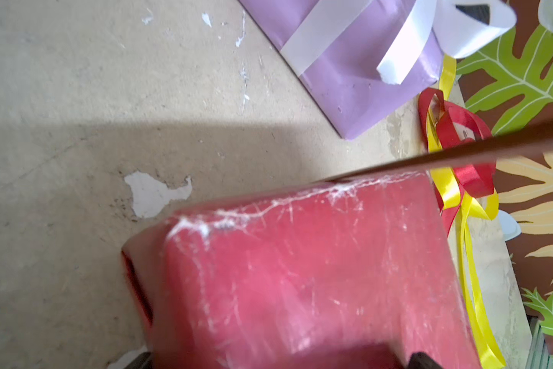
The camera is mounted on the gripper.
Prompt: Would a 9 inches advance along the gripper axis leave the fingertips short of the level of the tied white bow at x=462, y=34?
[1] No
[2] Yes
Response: 1

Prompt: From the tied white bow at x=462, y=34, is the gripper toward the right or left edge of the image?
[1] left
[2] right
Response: 1

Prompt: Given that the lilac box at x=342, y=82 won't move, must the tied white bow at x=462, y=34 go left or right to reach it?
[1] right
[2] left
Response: 2

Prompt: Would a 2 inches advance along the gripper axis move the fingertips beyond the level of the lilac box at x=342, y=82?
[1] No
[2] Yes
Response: 1

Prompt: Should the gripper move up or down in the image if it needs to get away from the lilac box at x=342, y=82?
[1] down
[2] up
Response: 1

